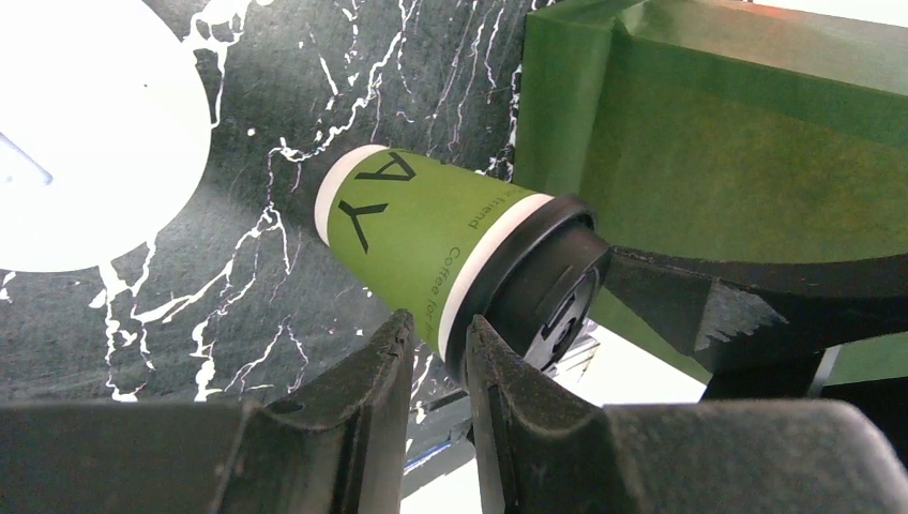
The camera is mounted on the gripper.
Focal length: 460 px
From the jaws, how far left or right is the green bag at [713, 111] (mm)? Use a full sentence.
Laterally, the green bag at [713, 111] lies away from the gripper tips by 134 mm to the right.
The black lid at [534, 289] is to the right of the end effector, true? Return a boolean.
True
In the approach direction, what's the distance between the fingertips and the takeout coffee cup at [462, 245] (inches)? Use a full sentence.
The approach depth from the fingertips to the takeout coffee cup at [462, 245] is about 1.1 in.
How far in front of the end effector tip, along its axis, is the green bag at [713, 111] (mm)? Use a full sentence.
Along the tool axis, the green bag at [713, 111] sits beyond the tool tip by 119 mm.
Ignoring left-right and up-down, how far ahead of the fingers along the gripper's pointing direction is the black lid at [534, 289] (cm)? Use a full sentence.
In the pointing direction, the distance still to close between the jaws and the black lid at [534, 289] is 1.0 cm.
